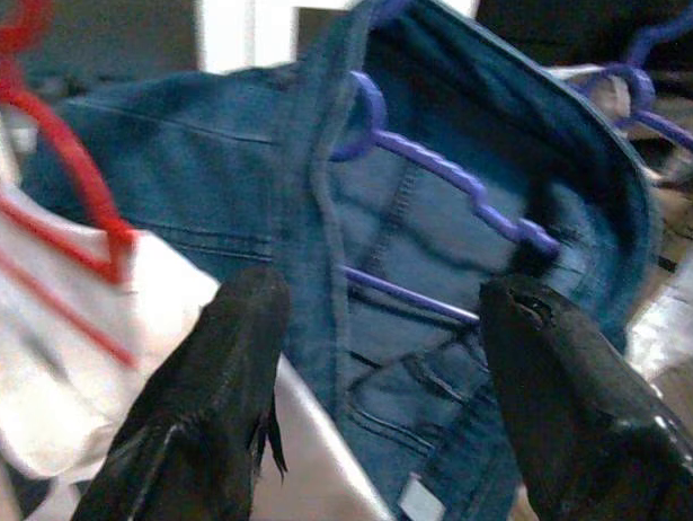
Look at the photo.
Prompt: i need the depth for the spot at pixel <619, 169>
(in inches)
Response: Roughly 7.8 inches.

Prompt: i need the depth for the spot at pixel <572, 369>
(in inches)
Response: Roughly 2.6 inches.

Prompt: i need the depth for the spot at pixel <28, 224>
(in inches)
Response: Roughly 6.8 inches.

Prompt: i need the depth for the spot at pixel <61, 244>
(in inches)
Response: Roughly 6.7 inches.

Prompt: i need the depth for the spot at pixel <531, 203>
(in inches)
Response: Roughly 8.5 inches.

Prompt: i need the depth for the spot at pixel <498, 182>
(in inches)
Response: Roughly 8.4 inches.

